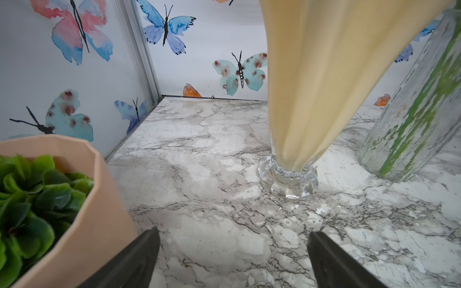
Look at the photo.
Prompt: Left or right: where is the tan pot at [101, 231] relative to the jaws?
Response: left

